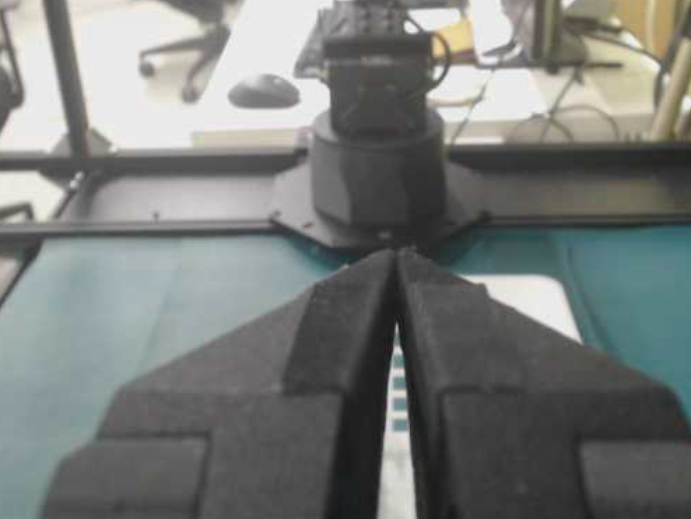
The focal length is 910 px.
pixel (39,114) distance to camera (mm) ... 2618
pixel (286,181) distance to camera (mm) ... 877
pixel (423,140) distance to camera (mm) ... 778
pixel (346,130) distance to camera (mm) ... 802
